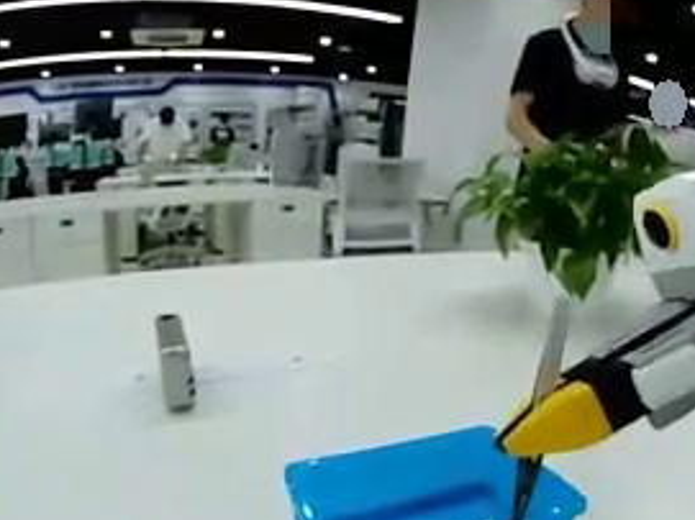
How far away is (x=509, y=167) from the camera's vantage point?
825 mm

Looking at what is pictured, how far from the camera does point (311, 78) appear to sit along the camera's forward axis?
550.7 cm

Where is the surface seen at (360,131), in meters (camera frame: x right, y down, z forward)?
(0.100, -1.370, 5.711)

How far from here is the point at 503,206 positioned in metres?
0.819

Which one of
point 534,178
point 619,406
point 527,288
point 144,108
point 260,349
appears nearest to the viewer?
point 619,406

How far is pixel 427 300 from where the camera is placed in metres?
0.927

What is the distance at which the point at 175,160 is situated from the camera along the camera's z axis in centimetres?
521.1

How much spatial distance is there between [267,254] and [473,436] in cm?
252.6

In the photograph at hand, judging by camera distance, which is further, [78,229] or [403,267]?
[78,229]

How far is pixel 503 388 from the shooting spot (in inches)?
22.77

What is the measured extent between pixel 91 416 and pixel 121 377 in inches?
3.74

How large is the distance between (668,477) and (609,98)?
1.495 meters

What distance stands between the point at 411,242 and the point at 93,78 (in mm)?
4289

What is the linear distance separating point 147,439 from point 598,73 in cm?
163.6

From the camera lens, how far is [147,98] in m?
5.311

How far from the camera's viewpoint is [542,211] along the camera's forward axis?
2.497ft

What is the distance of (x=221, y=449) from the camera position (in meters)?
0.449

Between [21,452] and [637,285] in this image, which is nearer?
[21,452]

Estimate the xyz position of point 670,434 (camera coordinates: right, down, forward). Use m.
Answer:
(0.320, 0.175, 0.453)

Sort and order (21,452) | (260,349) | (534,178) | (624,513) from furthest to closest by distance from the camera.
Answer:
1. (534,178)
2. (260,349)
3. (21,452)
4. (624,513)

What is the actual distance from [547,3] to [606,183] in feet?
9.637

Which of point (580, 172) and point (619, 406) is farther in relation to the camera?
point (580, 172)

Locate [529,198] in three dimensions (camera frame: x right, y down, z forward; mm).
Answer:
(270, -96, 777)
